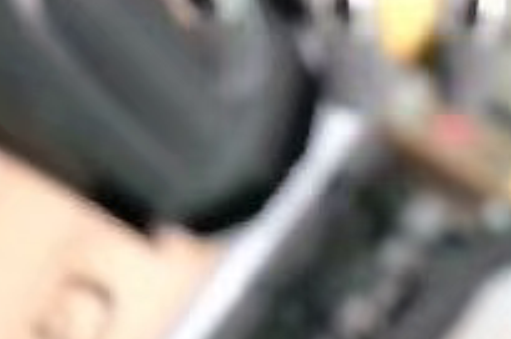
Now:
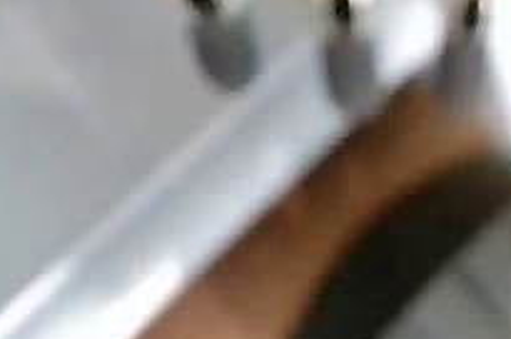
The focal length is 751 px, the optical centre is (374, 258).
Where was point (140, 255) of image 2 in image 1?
out of view
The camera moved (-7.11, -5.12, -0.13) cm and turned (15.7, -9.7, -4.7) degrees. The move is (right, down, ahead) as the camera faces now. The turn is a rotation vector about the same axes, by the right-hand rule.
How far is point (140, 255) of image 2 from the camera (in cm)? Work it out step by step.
In image 1: out of view, so can't triangulate
Estimated depth ≈ 23.2 cm
